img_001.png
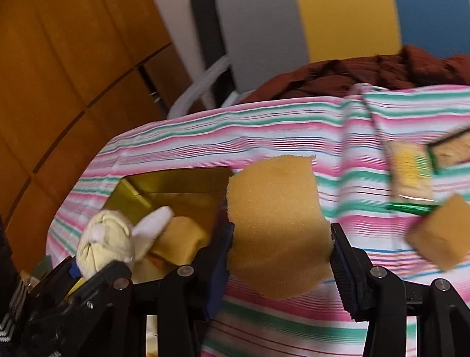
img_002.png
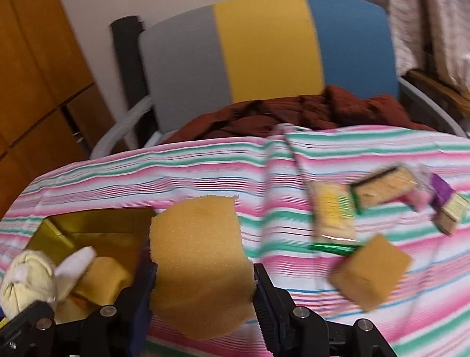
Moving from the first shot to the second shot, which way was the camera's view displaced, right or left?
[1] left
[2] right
[2] right
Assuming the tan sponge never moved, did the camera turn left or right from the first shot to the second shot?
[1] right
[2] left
[1] right
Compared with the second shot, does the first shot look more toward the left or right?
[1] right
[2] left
[2] left
